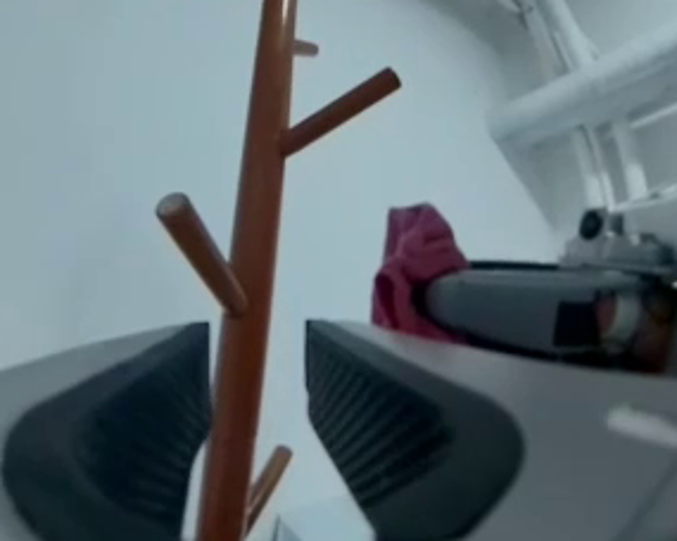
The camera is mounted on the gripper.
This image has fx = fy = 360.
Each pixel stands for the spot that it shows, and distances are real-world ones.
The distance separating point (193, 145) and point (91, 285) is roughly 16.3 inches.
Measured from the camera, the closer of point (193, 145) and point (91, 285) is point (91, 285).
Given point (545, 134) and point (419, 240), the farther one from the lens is point (545, 134).
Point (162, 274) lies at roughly 29.4 inches from the camera.
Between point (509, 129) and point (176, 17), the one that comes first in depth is point (176, 17).
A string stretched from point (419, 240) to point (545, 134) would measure 73.4 inches.
